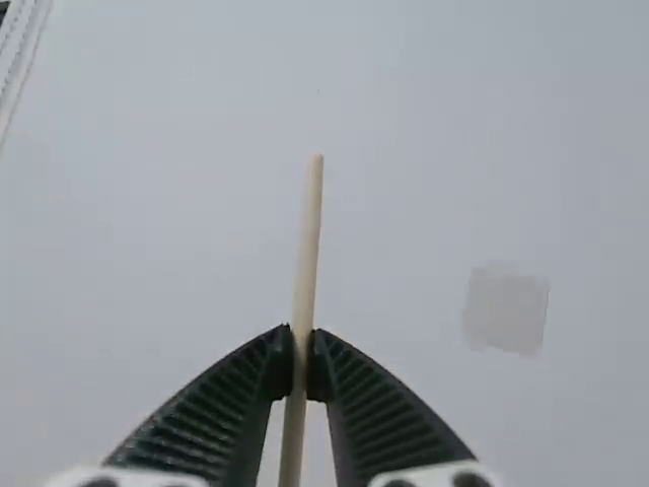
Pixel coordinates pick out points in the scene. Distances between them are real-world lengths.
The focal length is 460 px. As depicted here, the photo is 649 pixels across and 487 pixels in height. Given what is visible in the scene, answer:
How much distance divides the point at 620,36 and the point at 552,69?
6.4 centimetres

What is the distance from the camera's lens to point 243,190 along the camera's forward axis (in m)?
0.38

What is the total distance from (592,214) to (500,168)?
7.5 cm

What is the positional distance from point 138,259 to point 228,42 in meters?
0.20

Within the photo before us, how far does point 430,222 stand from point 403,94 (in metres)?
0.11

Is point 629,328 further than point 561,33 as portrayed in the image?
No

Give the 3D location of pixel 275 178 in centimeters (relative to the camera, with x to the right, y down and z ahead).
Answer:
(-4.9, -5.5, 37.9)

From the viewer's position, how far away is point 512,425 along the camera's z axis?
32.8cm

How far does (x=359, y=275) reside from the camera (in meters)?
0.36

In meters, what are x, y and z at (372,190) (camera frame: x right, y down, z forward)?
(0.031, -0.044, 0.371)

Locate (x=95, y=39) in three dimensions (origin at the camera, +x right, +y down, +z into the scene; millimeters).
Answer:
(-218, -188, 420)

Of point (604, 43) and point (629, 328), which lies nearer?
point (629, 328)

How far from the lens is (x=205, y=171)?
0.39m

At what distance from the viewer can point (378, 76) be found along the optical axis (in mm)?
385

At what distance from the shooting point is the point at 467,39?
14.93 inches

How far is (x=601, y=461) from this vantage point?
312mm

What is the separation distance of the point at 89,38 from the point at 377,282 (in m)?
0.34

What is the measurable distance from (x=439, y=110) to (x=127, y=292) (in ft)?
0.96

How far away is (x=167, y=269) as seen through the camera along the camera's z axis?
37.2cm

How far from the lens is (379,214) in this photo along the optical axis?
367mm

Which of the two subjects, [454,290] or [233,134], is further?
[233,134]
